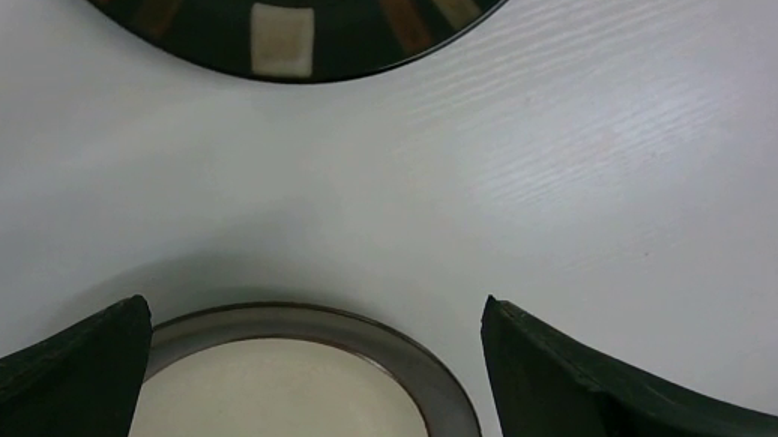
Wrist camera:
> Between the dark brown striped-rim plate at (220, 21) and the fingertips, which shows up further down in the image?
the fingertips
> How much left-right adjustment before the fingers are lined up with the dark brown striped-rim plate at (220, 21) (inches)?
1.5 left
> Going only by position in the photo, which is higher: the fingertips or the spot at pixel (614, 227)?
the spot at pixel (614, 227)
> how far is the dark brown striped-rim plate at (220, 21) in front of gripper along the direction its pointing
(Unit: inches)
4.8
